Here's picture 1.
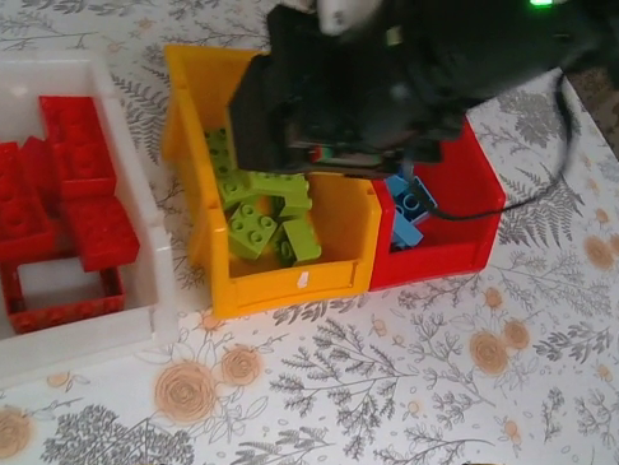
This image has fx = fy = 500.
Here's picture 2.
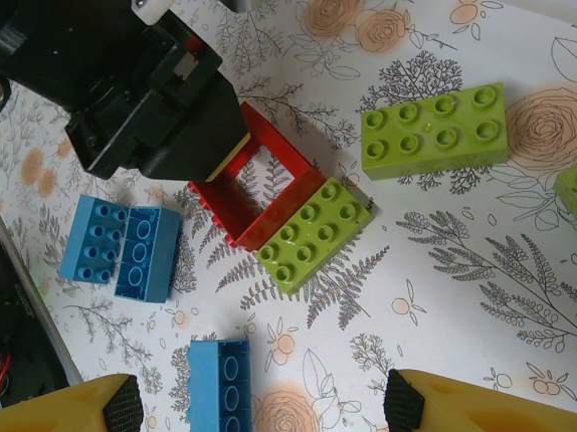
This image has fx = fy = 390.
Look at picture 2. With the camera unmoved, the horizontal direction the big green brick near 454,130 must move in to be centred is left.
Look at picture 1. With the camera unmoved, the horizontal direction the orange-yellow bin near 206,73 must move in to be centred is right.
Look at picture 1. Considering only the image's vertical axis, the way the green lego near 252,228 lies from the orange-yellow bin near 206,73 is down.
